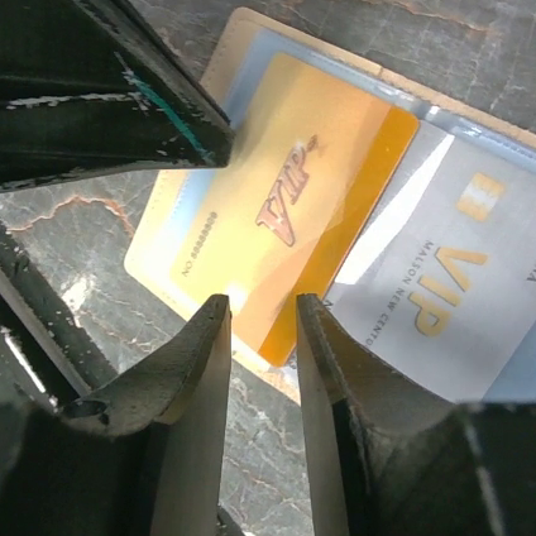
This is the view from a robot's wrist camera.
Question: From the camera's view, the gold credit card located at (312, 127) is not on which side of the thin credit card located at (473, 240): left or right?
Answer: right

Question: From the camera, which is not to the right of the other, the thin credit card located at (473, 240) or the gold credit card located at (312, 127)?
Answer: the gold credit card

